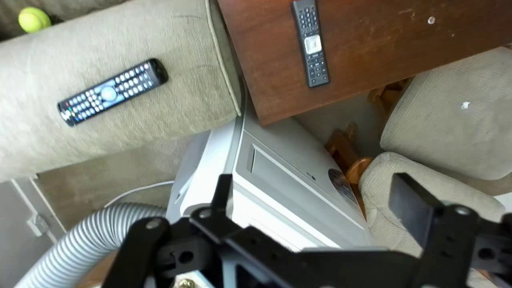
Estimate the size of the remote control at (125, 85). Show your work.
True span ≈ 20.3 cm
Edges: (61, 116), (163, 68)
Span in pixels = √((163 - 61)² + (116 - 68)²) = 113 px
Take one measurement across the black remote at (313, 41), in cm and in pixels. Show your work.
True span ≈ 4.7 cm
Edges: (300, 44), (321, 40)
Span in pixels = √((321 - 300)² + (44 - 40)²) = 21 px
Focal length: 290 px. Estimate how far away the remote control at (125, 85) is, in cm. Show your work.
Distance = focal length × true span / span in pixels = 290 × 20.3 / 113 = 52.1 cm
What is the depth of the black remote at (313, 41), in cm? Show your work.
Distance = focal length × true span / span in pixels = 290 × 4.7 / 21 = 64.9 cm
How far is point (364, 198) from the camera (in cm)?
98.8
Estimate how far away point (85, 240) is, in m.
0.813
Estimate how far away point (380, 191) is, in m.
0.952
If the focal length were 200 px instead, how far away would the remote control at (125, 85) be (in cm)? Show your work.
Distance = focal length × true span / span in pixels = 200 × 20.3 / 113 = 35.9 cm
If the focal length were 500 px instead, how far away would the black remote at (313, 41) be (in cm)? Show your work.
Distance = focal length × true span / span in pixels = 500 × 4.7 / 21 = 111.9 cm
